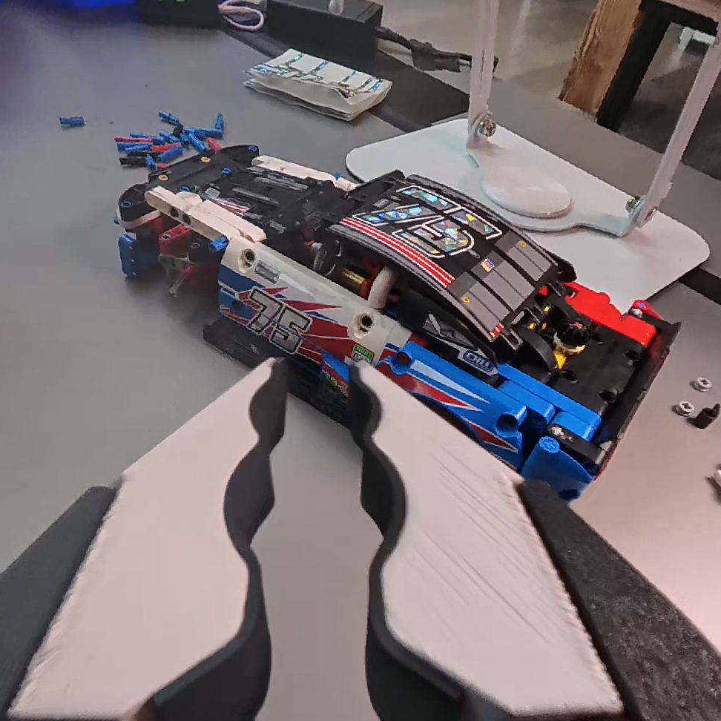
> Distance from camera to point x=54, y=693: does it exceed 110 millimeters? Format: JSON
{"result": false}
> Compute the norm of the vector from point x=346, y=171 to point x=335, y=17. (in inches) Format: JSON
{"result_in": 9.8}
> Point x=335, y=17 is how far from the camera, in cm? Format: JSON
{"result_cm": 60.7}
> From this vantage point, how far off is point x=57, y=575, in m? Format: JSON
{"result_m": 0.074}
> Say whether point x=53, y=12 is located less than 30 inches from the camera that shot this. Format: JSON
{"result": true}
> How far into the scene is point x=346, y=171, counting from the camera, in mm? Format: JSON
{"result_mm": 444}
